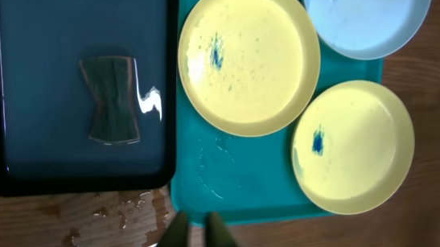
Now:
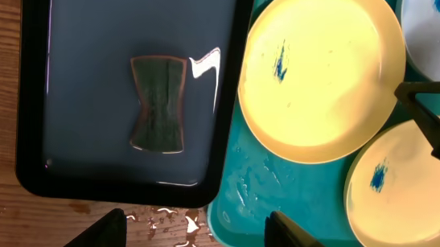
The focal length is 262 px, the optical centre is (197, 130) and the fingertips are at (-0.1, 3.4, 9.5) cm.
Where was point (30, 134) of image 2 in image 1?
out of view
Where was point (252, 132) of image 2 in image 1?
[200, 114]
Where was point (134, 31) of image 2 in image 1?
[80, 38]
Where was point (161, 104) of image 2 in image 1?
[112, 98]
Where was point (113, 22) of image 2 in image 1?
[59, 31]
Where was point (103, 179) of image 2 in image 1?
[67, 177]
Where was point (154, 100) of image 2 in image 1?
[104, 95]
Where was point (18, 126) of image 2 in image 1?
out of view
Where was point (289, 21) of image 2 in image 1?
[217, 17]
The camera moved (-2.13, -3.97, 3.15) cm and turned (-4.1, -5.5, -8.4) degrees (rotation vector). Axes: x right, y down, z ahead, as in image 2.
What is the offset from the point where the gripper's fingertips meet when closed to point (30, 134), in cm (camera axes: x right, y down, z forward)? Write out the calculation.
Match in image 1: out of view, so can't triangulate
Estimated depth: about 24.1 cm
Right of the camera = (x - centre x) * depth / focal length = (30 - 197) * 24.1 / 262 = -15.4 cm
Down from the camera = (y - centre y) * depth / focal length = (134 - 130) * 24.1 / 262 = 0.4 cm
From the fingertips = (right, down, depth) - fingertips = (-15.4, 0.4, 24.1) - (-0.1, 3.4, 9.5) = (-15.3, -3.0, 14.6) cm
Between the fingers? no
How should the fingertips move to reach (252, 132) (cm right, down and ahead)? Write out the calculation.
Match in image 1: (200, 114)
Lens distortion: small
Corrected for the turn = (200, 114) rotated by (4.1, 5.5, 8.4) degrees = (229, 97)
Disparity in y = 97 - 132 = -35 px
Pixels from centre = 97 - 130 = -33 px
Depth = (focal length * move down - pixels from centre * move ahead) / disparity = (262 * (-3.97) - (-33) * 3.15) / (-35) = (-1040.14 - (-103.95)) / (-35) = -936.19 / (-35) = 26.7 cm
Right of the camera = (x - centre x) * depth / focal length = (252 - 197) * 26.7 / 262 = 5.6 cm
Down from the camera = (y - centre y) * depth / focal length = (132 - 130) * 26.7 / 262 = 0.2 cm
From the fingertips = (right, down, depth) - fingertips = (5.6, 0.2, 26.7) - (-0.1, 3.4, 9.5) = (5.7, -3.2, 17.2) cm
Between the fingers? no
